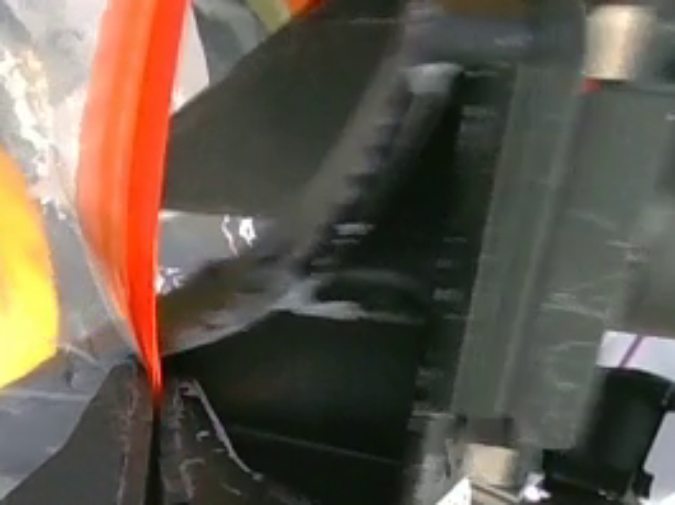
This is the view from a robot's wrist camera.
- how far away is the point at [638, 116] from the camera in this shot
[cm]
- 12.9 cm
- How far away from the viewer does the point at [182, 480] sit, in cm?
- 9.7 cm
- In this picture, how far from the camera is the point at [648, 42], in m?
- 0.126 m
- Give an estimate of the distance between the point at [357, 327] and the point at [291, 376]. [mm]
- 13 mm
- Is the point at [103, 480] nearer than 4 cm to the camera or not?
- no
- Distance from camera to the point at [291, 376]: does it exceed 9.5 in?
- no
